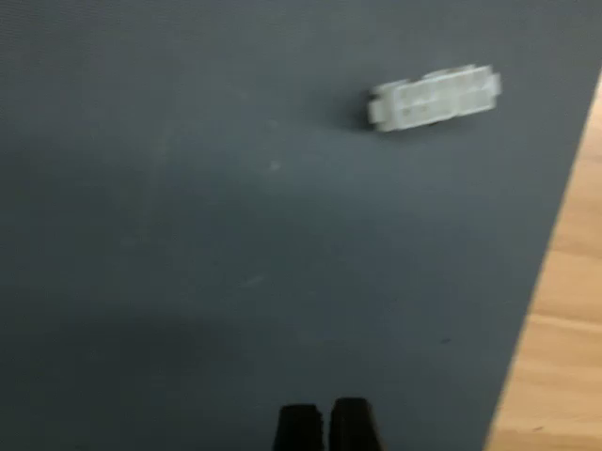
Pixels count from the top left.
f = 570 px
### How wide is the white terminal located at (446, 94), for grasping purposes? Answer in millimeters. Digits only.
11

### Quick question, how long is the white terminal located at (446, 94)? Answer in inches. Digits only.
1.2

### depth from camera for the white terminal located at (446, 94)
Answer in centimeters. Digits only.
13.3

